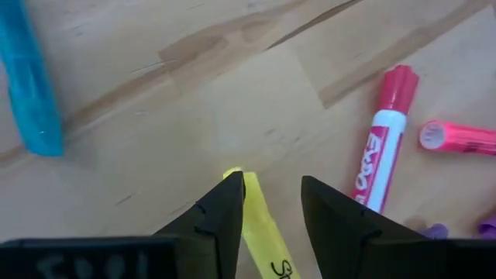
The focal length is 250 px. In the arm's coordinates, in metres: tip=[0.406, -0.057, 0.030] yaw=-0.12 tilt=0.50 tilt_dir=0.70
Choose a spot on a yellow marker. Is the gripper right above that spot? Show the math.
Yellow marker: at (263, 225)
Going straight down, the gripper lands at: (261, 181)
Offset right in the image: about -0.003 m
Offset up in the image: about -0.018 m
Image right, in the arm's axes = (cos(yaw), sin(yaw)) = (cos(-0.12), sin(-0.12)) = (0.993, -0.120)
Image up, in the arm's axes = (-sin(yaw), cos(yaw)) = (0.120, 0.993)
Move = offset right * image right + offset up * image up = -0.003 * (0.993, -0.120) + (-0.018) * (0.120, 0.993) = (-0.005, -0.018) m
Target = tip + move = (0.406, -0.057) + (-0.005, -0.018) = (0.401, -0.075) m
Distance to move = sqrt((-0.005)^2 + (-0.018)^2) = 0.019 m
Lined up (within 0.02 m)? 0.019 < 0.02, so yes
